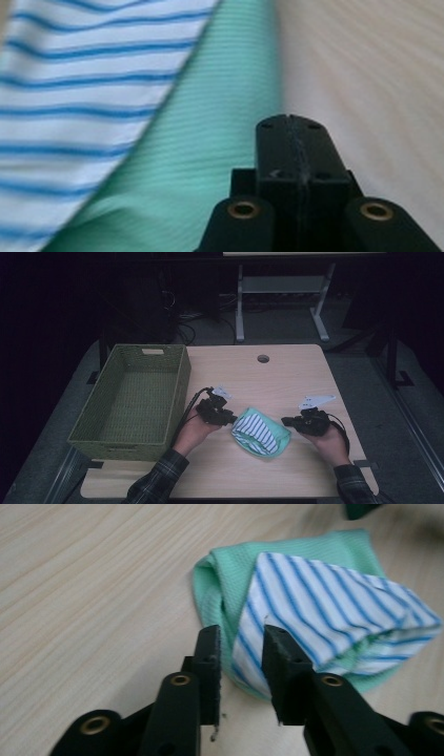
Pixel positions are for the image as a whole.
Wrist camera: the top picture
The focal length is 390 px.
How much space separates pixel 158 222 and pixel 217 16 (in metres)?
0.091

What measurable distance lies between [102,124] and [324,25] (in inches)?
4.35

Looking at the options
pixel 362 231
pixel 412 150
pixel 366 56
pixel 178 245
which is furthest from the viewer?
pixel 366 56

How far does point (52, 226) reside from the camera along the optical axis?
12.3 cm

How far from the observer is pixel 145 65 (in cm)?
15.4

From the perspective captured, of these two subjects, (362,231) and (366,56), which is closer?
(362,231)

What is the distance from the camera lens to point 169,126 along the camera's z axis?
0.474 feet

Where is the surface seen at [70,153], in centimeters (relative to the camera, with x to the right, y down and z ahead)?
(-5.4, 1.0, 14.4)

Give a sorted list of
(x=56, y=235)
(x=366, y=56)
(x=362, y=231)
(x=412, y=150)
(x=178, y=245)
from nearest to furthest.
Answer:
1. (x=362, y=231)
2. (x=178, y=245)
3. (x=56, y=235)
4. (x=412, y=150)
5. (x=366, y=56)

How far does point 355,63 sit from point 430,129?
43 mm

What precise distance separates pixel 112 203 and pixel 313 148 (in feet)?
0.249

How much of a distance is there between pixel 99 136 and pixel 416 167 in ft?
0.391

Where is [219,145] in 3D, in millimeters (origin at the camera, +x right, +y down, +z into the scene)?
(-1, 6, 128)

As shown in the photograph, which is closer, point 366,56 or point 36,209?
point 36,209

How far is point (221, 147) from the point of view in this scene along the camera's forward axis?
127mm

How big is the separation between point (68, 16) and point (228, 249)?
14.8 centimetres

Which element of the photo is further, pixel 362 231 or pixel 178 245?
pixel 178 245

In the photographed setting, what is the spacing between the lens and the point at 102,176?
14.1 centimetres

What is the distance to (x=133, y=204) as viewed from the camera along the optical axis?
0.124 m

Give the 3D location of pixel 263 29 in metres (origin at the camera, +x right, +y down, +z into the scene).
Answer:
(0.017, -0.040, 0.159)

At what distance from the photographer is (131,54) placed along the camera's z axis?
157 mm

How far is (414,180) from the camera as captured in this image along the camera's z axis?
141mm

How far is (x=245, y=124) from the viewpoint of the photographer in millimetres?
132
